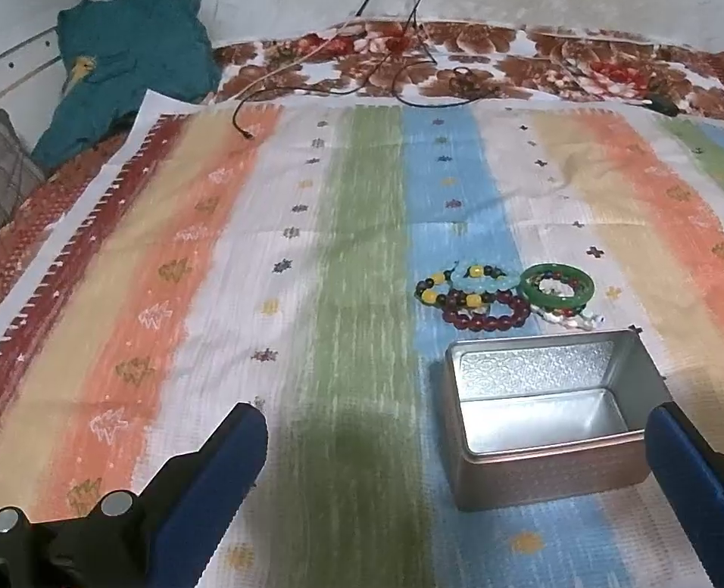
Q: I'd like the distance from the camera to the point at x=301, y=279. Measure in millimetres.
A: roughly 460 mm
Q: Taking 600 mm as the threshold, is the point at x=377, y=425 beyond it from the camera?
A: no
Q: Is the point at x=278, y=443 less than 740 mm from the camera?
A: yes
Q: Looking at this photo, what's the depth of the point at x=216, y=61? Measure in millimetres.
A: roughly 975 mm
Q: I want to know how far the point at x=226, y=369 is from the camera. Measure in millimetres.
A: roughly 381 mm
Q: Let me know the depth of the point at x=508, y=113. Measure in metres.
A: roughly 0.750 m
